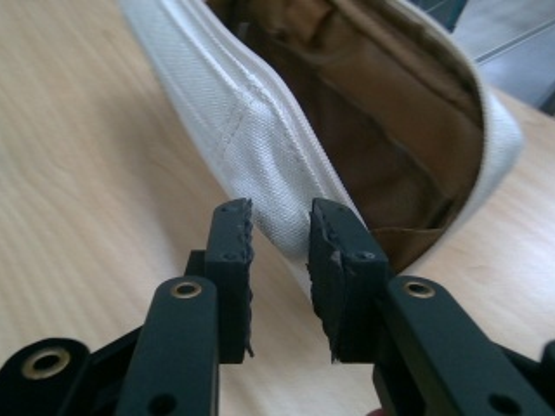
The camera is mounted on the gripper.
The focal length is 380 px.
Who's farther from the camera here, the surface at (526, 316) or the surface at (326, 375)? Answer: The surface at (526, 316)
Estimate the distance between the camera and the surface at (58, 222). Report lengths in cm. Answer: 19.5 cm
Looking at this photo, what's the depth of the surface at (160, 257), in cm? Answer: 19.1 cm
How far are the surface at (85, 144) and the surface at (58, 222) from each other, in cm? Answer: 6.3 cm
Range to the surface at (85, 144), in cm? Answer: 23.4 cm
